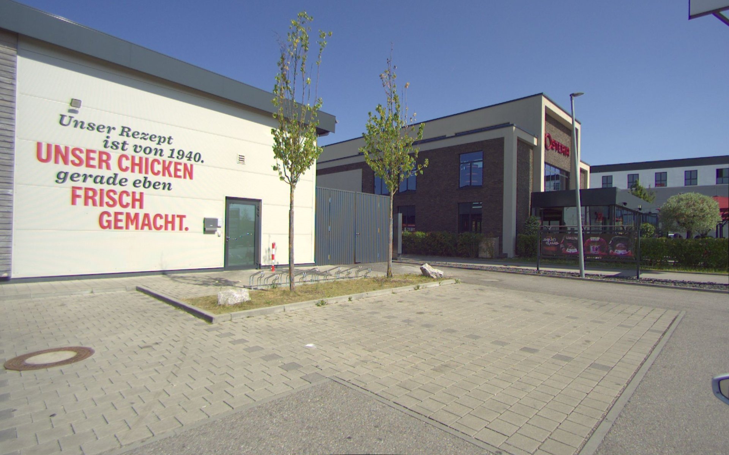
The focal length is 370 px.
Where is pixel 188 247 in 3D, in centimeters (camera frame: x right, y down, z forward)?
(-541, 50, 1130)

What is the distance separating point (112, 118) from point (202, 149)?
94.1 inches

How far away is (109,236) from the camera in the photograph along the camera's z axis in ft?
32.3

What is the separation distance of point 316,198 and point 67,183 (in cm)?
778

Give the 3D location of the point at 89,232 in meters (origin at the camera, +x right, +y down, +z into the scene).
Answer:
(-7.10, 0.07, 9.53)

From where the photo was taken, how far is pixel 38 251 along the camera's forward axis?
8821 mm

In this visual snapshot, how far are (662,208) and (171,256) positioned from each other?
2004cm

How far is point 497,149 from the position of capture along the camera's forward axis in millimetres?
20877

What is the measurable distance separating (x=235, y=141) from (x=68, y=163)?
4536 mm

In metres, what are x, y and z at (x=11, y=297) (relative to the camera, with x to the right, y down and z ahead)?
(-6.85, 1.24, 7.21)

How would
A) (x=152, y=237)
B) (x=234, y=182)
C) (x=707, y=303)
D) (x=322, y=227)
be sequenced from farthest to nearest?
(x=322, y=227), (x=234, y=182), (x=152, y=237), (x=707, y=303)

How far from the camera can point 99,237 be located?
382 inches

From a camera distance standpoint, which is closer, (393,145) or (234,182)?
(393,145)

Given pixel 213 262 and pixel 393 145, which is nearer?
pixel 393 145

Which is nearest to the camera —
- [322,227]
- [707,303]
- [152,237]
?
[707,303]

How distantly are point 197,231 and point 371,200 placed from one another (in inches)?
312

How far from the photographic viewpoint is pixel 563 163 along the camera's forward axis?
27.7 meters

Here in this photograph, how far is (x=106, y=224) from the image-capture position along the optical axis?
9.82 meters

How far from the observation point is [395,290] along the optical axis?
8.68 metres

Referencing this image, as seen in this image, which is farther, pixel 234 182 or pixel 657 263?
pixel 657 263

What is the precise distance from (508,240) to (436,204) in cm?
508

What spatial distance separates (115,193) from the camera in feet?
32.6

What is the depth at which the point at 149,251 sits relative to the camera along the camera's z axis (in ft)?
34.5
